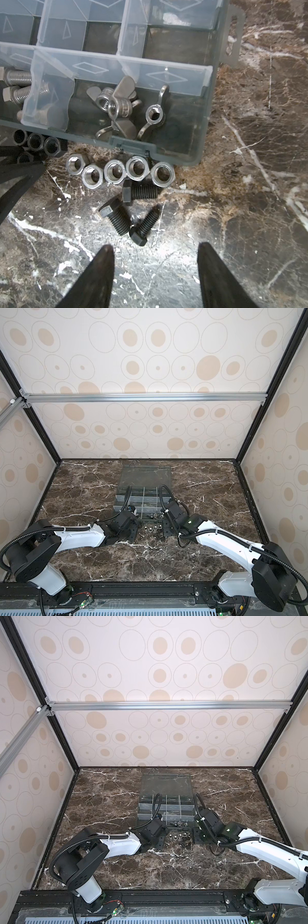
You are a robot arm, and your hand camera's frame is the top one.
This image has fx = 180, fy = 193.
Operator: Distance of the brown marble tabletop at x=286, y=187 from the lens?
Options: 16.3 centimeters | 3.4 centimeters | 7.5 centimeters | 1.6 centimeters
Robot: 16.3 centimeters
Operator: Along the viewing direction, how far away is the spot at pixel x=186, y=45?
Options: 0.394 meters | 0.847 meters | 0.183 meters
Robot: 0.183 meters
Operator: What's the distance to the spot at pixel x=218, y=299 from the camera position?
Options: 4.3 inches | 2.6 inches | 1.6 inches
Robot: 2.6 inches
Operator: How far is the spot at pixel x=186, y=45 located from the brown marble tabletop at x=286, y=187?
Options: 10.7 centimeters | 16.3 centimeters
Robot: 16.3 centimeters
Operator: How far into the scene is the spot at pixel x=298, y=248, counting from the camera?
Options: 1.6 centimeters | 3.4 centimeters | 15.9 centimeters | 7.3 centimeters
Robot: 15.9 centimeters
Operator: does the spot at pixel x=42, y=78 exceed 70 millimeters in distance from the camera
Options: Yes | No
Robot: Yes
